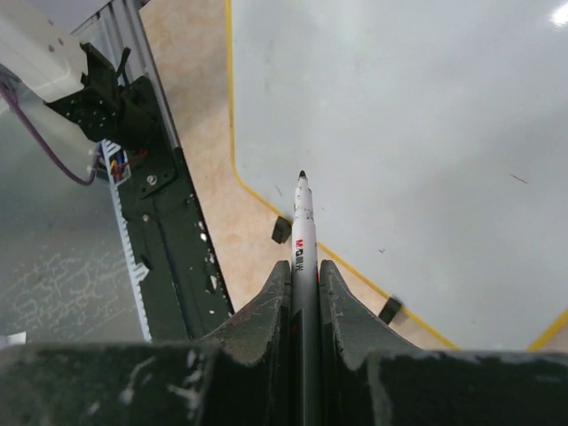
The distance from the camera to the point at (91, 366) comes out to 0.036 meters.
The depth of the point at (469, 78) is 0.212 meters.
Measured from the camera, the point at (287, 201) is 0.365 meters away.
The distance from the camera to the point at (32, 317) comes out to 0.606 meters.
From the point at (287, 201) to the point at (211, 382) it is 0.332 meters.
